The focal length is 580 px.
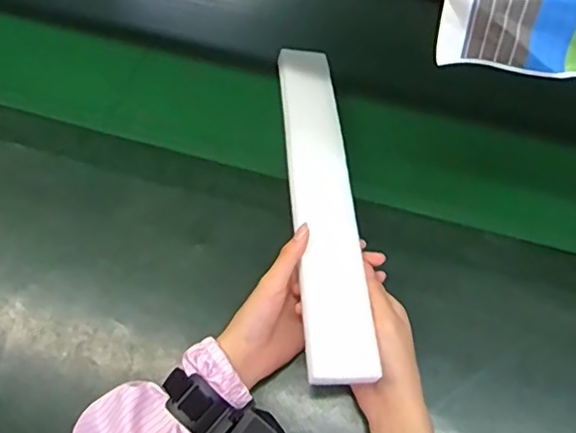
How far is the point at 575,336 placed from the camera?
54.2 centimetres

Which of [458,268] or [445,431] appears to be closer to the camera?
[445,431]

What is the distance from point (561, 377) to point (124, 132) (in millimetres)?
504

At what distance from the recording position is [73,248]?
0.56 m

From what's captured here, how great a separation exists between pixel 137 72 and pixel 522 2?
0.49 metres

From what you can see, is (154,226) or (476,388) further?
(154,226)

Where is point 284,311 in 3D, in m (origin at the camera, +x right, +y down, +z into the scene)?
(-0.003, 0.082, 0.497)

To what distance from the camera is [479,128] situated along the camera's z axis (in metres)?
0.65

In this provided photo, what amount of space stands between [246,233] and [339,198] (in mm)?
99

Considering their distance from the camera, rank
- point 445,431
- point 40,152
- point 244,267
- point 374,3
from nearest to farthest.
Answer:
point 445,431 → point 244,267 → point 40,152 → point 374,3

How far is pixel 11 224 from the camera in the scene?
0.57 m

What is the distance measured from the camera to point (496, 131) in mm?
644

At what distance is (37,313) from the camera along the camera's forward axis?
530 millimetres

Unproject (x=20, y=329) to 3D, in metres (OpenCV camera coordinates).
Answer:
(-0.242, 0.102, 0.522)

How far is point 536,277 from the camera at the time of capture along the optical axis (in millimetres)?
565

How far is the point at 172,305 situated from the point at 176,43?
0.35m

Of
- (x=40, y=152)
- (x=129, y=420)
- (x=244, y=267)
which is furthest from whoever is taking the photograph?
(x=40, y=152)

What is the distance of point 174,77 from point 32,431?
0.41 metres

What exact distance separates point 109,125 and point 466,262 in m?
0.41

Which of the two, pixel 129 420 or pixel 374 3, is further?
pixel 374 3

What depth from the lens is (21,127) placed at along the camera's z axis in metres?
0.62

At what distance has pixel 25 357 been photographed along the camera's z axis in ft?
1.67

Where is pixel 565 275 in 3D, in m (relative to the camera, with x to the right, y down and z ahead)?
(0.272, 0.058, 0.566)
